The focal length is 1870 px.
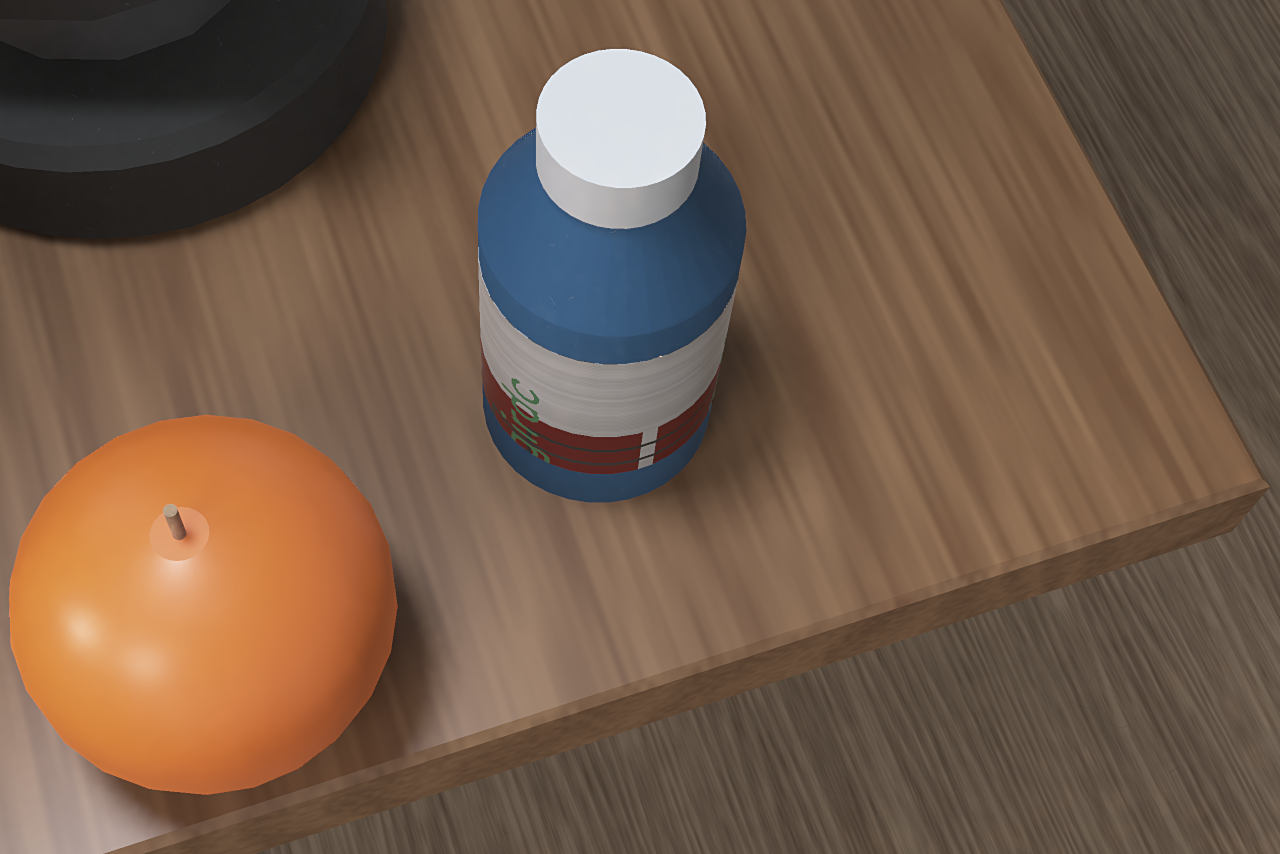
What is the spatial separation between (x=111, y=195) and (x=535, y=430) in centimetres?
11.3

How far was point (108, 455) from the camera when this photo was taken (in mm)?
348

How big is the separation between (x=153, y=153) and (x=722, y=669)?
6.61 inches

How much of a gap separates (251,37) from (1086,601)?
0.994 meters

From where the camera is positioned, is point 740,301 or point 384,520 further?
point 740,301

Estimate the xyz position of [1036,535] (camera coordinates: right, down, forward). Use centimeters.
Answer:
(8.9, 2.4, 41.8)

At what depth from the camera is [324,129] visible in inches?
17.38

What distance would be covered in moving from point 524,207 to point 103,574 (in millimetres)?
100

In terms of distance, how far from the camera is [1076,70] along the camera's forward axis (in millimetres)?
1519

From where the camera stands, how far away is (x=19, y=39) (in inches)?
16.32

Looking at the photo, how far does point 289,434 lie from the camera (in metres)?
0.363

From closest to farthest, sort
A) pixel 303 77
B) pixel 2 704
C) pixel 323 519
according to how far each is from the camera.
1. pixel 323 519
2. pixel 2 704
3. pixel 303 77

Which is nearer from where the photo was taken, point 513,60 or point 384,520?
point 384,520

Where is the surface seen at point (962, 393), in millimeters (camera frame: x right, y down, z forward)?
(75, -8, 433)

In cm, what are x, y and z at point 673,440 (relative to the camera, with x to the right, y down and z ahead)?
(0.7, 0.3, 39.9)

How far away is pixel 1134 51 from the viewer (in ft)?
5.024

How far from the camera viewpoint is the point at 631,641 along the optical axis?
0.401 m

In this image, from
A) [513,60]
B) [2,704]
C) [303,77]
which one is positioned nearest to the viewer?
[2,704]

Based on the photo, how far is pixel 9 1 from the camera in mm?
375

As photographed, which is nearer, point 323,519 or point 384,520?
point 323,519

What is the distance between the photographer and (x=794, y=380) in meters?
0.432

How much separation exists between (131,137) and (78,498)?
103 mm

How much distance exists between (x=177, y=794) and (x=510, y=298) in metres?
0.124
